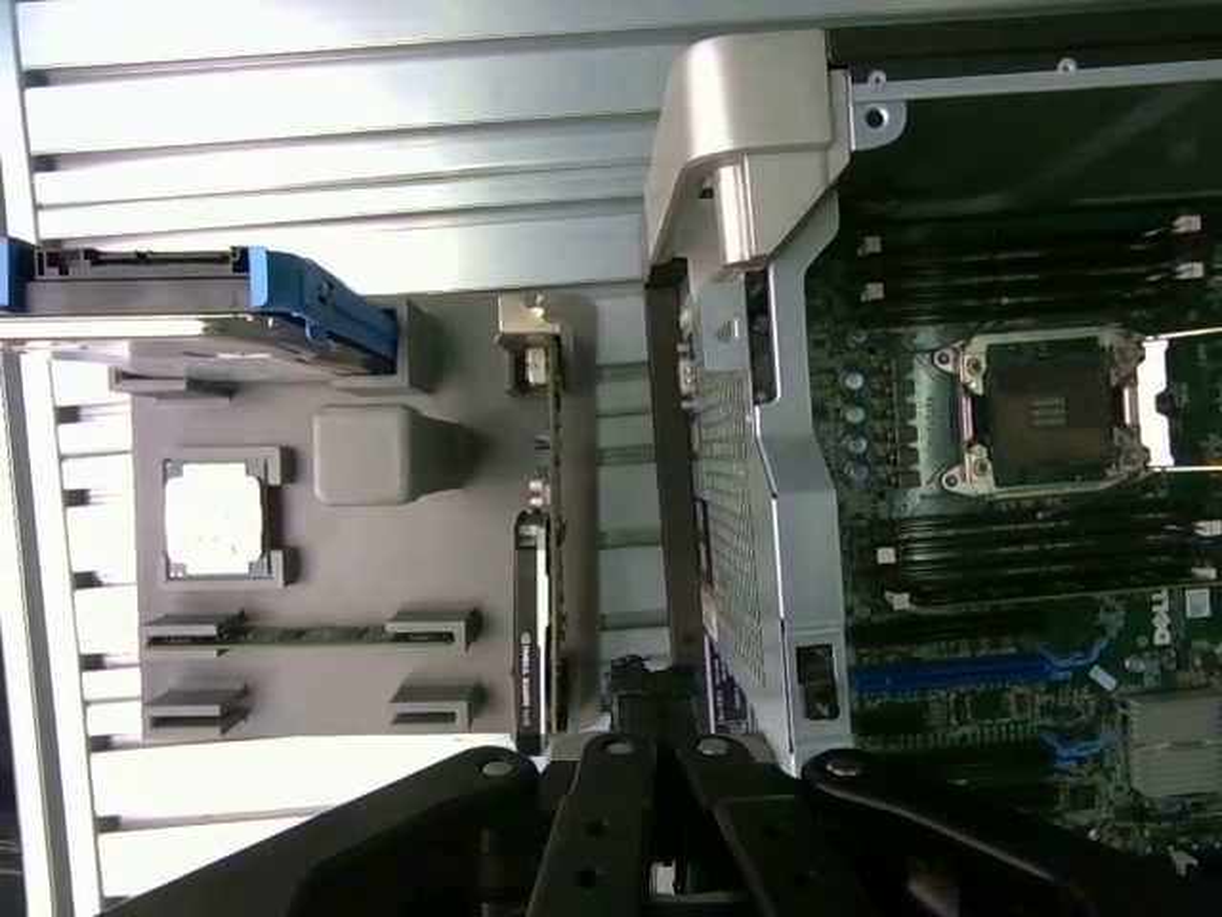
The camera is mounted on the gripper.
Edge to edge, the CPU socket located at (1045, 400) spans 8.2 centimeters.
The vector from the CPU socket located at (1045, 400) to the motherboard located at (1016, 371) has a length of 1.9 centimeters.
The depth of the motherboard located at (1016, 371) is 34.2 centimeters.
